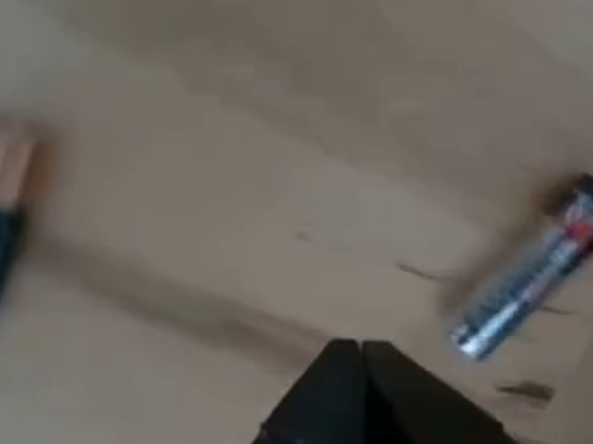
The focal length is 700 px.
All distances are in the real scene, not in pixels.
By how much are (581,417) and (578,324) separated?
29 mm

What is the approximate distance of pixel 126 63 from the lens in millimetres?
147

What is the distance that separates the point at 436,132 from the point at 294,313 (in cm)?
5.4

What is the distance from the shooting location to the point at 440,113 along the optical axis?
155mm

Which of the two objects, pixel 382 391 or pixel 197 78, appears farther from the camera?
pixel 197 78

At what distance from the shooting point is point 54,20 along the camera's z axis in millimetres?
143

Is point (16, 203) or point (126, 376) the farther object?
point (126, 376)

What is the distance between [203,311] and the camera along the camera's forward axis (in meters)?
0.17

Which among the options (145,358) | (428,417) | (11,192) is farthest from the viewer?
(145,358)

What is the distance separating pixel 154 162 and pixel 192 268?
0.03 m

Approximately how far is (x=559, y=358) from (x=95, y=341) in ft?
0.38

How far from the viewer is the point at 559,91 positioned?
155 mm

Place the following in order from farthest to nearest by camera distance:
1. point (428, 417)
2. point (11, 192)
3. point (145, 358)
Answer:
point (145, 358)
point (11, 192)
point (428, 417)

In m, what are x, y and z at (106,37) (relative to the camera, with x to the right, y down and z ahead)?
(-0.039, -0.038, 0.145)

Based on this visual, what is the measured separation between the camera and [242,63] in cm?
14.8

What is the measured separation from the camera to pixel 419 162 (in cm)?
15.9

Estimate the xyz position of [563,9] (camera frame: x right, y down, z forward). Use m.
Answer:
(0.057, -0.045, 0.149)

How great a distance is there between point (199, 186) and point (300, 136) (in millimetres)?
25

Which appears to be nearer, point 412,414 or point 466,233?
point 412,414

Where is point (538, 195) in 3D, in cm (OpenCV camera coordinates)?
(5.6, -0.6, 16.3)

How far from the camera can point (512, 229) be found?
0.17 meters

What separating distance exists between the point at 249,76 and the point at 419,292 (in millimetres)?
65

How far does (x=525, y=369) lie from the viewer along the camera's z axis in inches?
7.06
